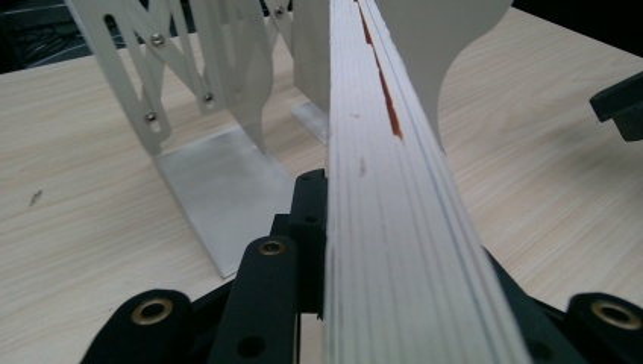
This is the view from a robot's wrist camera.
Seen from the camera, which is farther off, the spot at pixel (111, 153) or the page block @ (387, 197)?
=> spot at pixel (111, 153)
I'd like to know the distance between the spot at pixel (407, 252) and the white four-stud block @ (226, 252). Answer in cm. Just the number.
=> not visible
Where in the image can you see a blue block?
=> not visible
